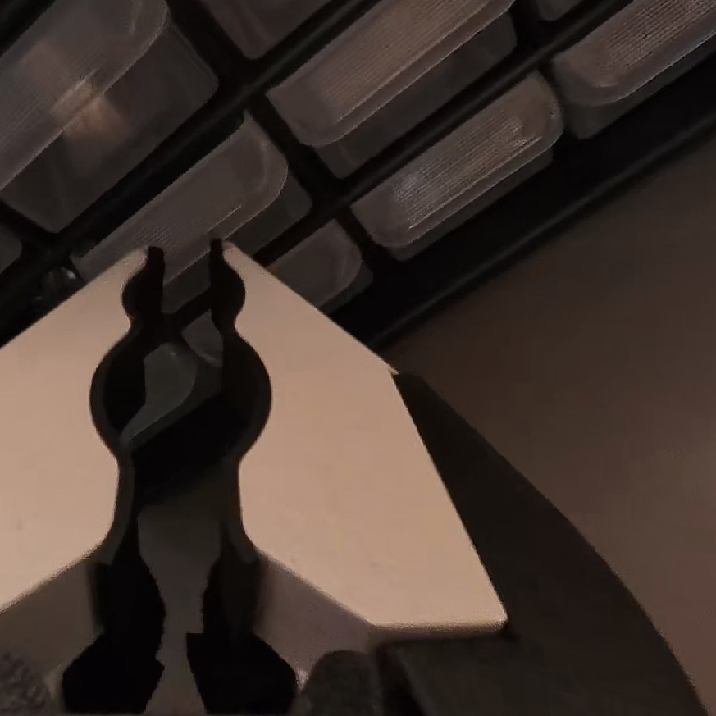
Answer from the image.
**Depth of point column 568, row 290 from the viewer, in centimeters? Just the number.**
21.6

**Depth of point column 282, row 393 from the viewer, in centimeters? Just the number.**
9.3

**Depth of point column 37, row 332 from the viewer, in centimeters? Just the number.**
9.5

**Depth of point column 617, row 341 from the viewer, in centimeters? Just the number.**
20.6

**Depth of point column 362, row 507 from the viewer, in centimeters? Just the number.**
7.9

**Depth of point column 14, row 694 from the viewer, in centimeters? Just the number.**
5.4

